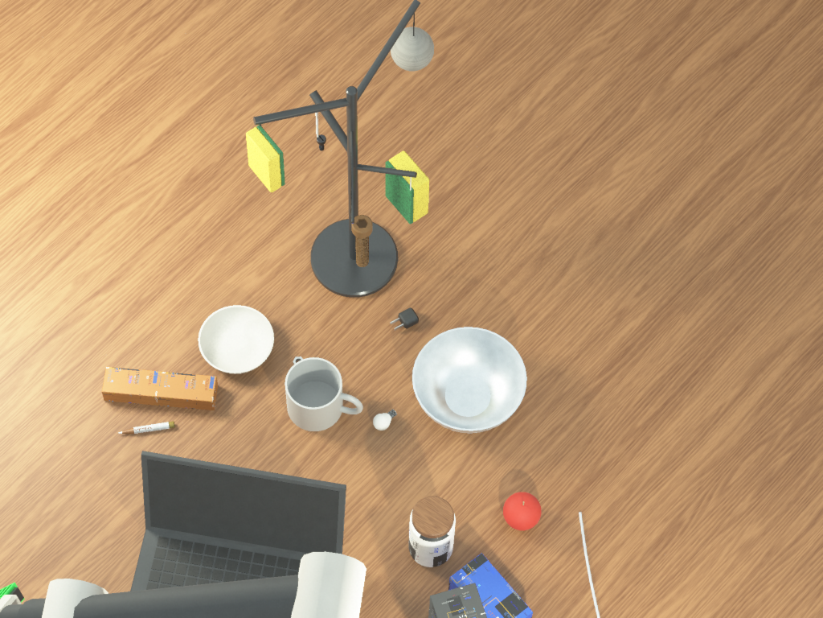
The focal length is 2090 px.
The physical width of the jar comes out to 0.07 meters.
